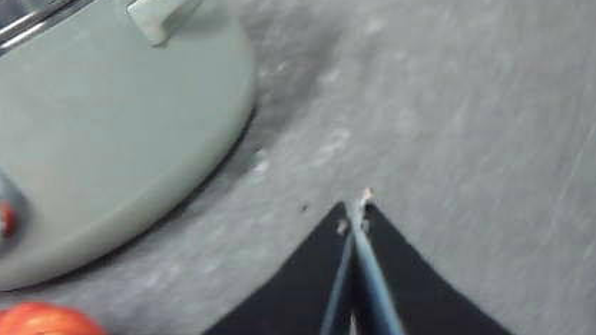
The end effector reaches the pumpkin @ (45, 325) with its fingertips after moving 123 mm to the left, 109 mm down and 94 mm forward.
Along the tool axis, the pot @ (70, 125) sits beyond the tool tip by 167 mm.
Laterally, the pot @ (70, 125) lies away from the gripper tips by 134 mm to the left.
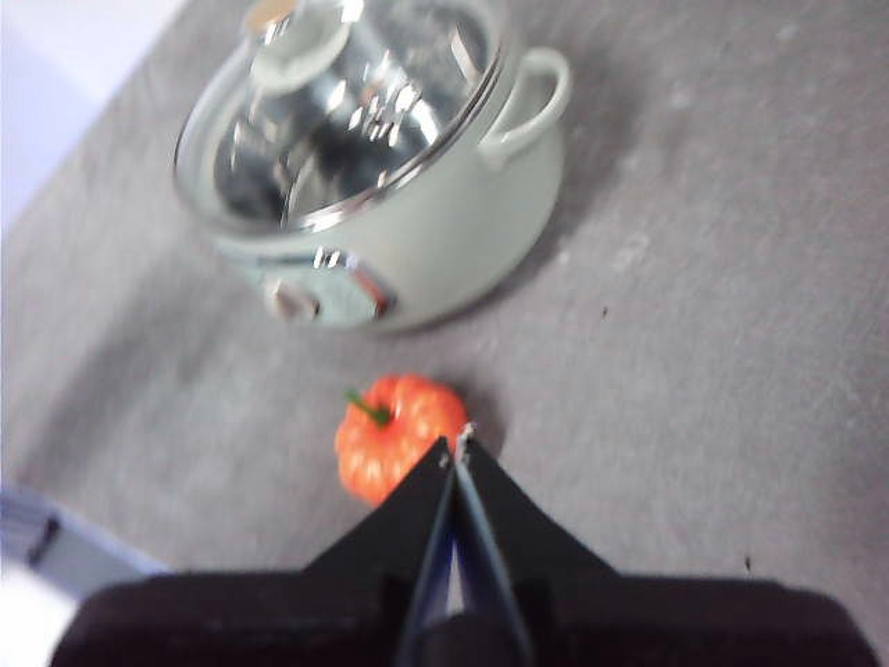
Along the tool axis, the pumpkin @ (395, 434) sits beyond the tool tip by 196 mm.
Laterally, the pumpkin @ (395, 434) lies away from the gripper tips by 34 mm to the left.
